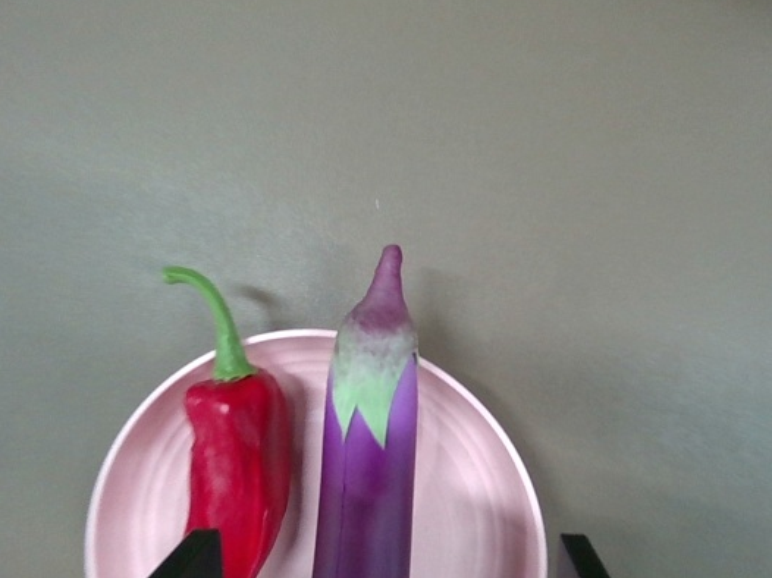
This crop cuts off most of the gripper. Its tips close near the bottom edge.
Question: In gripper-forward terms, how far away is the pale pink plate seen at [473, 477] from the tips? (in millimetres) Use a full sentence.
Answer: The forward distance from the fingertips along the tool axis to the pale pink plate seen at [473, 477] is 89 millimetres.

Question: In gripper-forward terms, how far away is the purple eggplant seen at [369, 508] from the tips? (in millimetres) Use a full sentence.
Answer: The forward distance from the fingertips along the tool axis to the purple eggplant seen at [369, 508] is 42 millimetres.

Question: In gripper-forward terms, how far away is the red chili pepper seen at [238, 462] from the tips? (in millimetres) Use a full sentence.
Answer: The forward distance from the fingertips along the tool axis to the red chili pepper seen at [238, 462] is 61 millimetres.

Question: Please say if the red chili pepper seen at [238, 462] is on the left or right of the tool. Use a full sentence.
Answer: From the hand's current position, the red chili pepper seen at [238, 462] is to the left.

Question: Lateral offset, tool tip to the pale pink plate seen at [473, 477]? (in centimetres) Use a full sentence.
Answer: In the left-right direction, the pale pink plate seen at [473, 477] is displaced from the claw by 3.1 centimetres right.

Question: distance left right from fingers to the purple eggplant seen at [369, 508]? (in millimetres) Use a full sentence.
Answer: The sideways correction needed to align the end effector with the purple eggplant seen at [369, 508] is 10 millimetres left.

